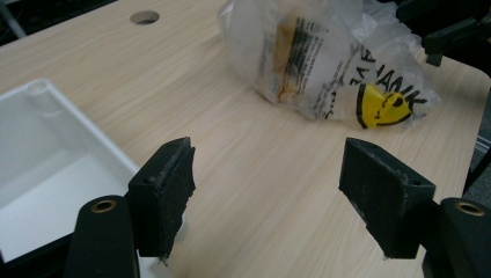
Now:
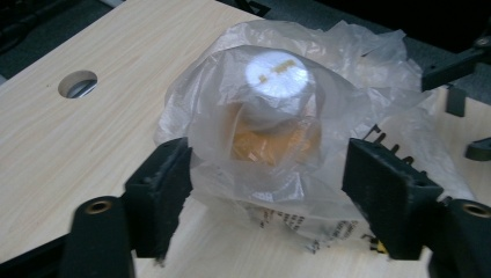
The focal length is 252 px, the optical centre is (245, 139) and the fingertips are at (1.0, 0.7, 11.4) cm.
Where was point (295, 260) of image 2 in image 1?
[301, 128]
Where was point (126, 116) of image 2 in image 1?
[181, 38]
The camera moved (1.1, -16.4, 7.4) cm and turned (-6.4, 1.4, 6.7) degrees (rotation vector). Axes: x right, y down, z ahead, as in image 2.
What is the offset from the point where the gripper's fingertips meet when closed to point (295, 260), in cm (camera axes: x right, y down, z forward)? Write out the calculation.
In image 1: (301, 128)
Lens distortion: small
Without the rotation = (301, 128) rotated by (6.4, -1.4, -6.7) degrees = (292, 94)
Disparity in y = 94 - 260 = -166 px
Pixels from centre = 94 - 139 = -45 px
Depth = (focal length * move down - pixels from centre * move ahead) / disparity = (252 * (-16.4) - (-45) * 7.4) / (-166) = (-4132.8 - (-333)) / (-166) = -3799.8 / (-166) = 22.9 cm
Right of the camera = (x - centre x) * depth / focal length = (295 - 245) * 22.9 / 252 = 4.5 cm
Down from the camera = (y - centre y) * depth / focal length = (260 - 139) * 22.9 / 252 = 11.0 cm
Offset = (right, down, depth) - fingertips = (4.5, 11.0, 22.9) - (1.0, 0.7, 11.4) = (3.5, 10.3, 11.5) cm
Between the fingers? no
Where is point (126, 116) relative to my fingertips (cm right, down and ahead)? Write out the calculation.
In image 1: (181, 38)
Lens distortion: small
Without the rotation = (181, 38) rotated by (6.4, -1.4, -6.7) degrees = (157, 12)
Disparity in y = 12 - 116 = -104 px
Pixels from centre = 12 - 139 = -127 px
Depth = (focal length * move down - pixels from centre * move ahead) / disparity = (252 * (-16.4) - (-127) * 7.4) / (-104) = (-4132.8 - (-939.8)) / (-104) = -3193 / (-104) = 30.7 cm
Right of the camera = (x - centre x) * depth / focal length = (126 - 245) * 30.7 / 252 = -14.5 cm
Down from the camera = (y - centre y) * depth / focal length = (116 - 139) * 30.7 / 252 = -2.8 cm
Offset = (right, down, depth) - fingertips = (-14.5, -2.8, 30.7) - (1.0, 0.7, 11.4) = (-15.5, -3.5, 19.3) cm
Between the fingers? no
